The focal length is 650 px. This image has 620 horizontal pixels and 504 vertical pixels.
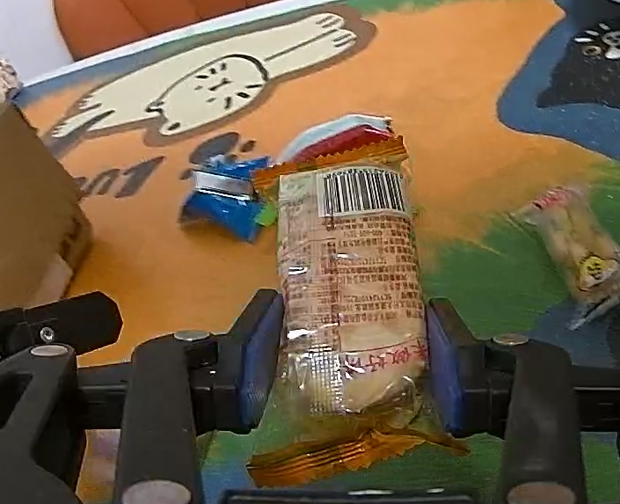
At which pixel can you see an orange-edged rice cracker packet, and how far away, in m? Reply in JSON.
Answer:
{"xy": [346, 266], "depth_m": 0.148}

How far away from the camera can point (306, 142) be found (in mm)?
337

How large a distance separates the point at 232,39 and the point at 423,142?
0.30m

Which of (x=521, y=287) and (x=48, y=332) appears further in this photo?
(x=521, y=287)

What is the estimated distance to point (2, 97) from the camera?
0.76m

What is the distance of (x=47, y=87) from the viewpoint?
2.436ft

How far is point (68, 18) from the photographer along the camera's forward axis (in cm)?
112.1

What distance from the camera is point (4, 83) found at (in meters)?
0.76

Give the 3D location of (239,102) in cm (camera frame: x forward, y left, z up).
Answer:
(45.8, 5.1, 10.6)

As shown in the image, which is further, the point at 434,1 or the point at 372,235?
the point at 434,1

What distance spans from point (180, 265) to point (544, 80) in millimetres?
214

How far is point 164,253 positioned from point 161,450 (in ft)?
0.95

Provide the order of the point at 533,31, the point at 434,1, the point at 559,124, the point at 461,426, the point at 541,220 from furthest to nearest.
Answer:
the point at 434,1, the point at 533,31, the point at 559,124, the point at 541,220, the point at 461,426

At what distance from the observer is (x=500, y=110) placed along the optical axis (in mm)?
320

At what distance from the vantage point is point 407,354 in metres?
0.13

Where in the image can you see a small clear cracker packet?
(583,262)

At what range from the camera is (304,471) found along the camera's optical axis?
0.13 meters

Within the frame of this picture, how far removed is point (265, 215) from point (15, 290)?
5.33 inches

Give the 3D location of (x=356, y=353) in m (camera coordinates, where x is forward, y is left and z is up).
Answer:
(0.134, -0.009, -0.021)
